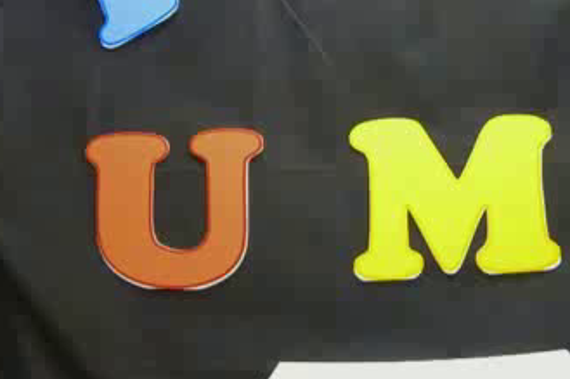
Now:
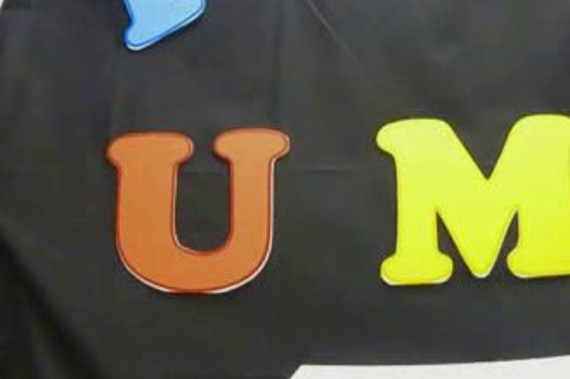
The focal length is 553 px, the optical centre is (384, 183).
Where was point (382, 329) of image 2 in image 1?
[354, 325]
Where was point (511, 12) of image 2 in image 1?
[485, 11]
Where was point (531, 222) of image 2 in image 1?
[499, 220]
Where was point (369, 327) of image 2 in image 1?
[343, 324]
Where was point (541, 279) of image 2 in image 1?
[508, 276]
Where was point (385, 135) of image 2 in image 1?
[358, 134]
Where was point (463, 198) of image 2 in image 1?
[434, 196]
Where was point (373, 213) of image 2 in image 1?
[346, 211]
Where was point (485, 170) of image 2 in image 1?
[456, 169]
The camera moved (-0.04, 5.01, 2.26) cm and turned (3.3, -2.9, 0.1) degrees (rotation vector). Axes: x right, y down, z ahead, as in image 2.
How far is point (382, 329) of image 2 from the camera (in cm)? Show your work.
Same point in image 1: (354, 325)
Lens distortion: too large to triangulate
Depth by eye ≈ 80.4 cm
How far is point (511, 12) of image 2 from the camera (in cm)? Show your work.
Same point in image 1: (485, 11)
Lens distortion: too large to triangulate
Depth by eye ≈ 89.5 cm
